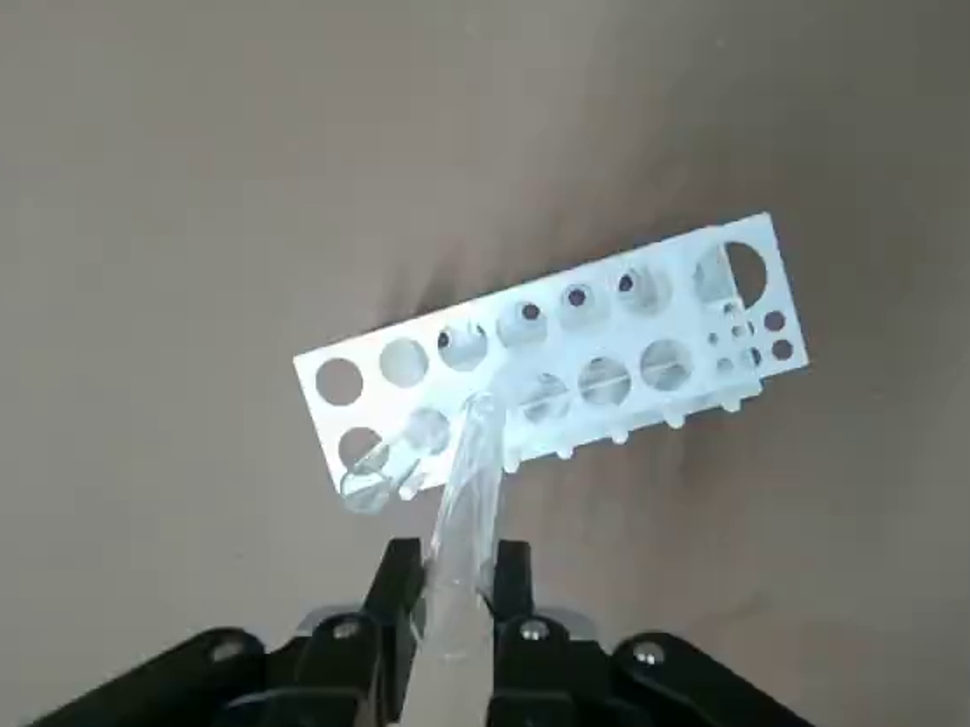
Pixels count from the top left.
> What would you say the width of the rack is in centimeters?
8.0 cm
> Is the tube nearer the camera than the rack, or is it the reverse?
the tube
> I need the actual distance from the tube at x=464, y=513 to the rack at x=545, y=365, not the on-screen one. (in centimeters)
15.0 cm
> The rack — how long is it in centimeters?
22.1 cm
